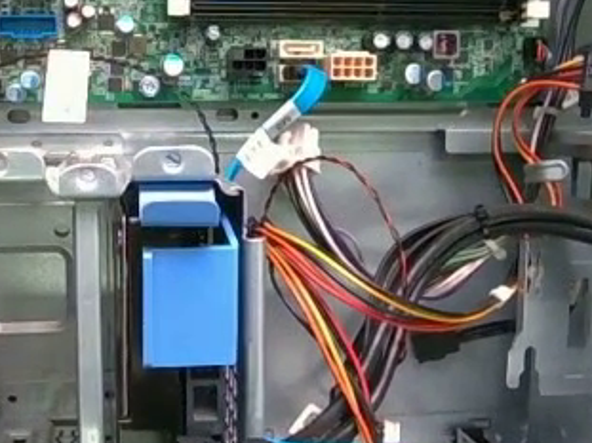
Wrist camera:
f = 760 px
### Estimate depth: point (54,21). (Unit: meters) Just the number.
0.272

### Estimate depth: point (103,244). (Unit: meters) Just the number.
0.161

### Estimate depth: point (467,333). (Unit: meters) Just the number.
0.348

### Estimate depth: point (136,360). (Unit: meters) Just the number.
0.165

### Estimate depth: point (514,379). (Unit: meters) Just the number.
0.300

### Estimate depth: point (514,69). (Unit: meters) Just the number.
0.327

